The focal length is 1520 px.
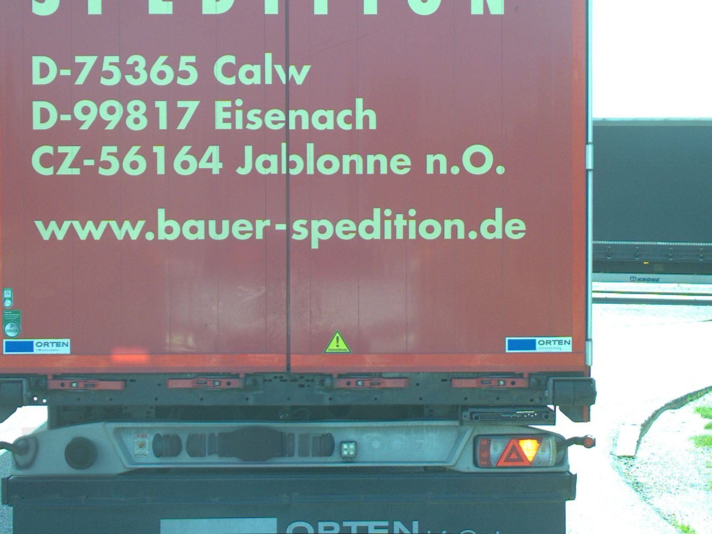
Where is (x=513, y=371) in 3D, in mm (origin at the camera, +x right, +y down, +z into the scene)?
(651, 429, 6316)

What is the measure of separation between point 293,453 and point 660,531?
2.49 meters

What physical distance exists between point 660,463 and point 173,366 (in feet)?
17.2

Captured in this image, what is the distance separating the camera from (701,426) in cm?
1253

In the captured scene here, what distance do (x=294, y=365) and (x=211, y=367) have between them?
348mm

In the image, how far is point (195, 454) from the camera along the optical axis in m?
6.50

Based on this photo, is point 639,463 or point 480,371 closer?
point 480,371

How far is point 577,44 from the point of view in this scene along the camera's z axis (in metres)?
6.20

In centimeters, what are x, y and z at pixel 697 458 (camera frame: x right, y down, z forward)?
(247, 137, 1102)

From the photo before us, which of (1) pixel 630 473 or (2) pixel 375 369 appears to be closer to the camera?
(2) pixel 375 369

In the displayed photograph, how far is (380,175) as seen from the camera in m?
6.46

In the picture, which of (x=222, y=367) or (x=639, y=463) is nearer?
(x=222, y=367)

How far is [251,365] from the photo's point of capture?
248 inches

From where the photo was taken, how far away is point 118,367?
6281mm

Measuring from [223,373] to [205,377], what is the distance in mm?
87

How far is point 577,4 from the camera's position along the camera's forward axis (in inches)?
240

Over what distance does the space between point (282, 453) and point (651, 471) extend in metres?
4.45

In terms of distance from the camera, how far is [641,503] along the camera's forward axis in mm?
8875

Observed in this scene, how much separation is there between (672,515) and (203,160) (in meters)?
3.96

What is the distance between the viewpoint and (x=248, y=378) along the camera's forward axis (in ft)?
21.2

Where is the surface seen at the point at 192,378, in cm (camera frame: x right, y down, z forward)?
(-68, 46, 635)
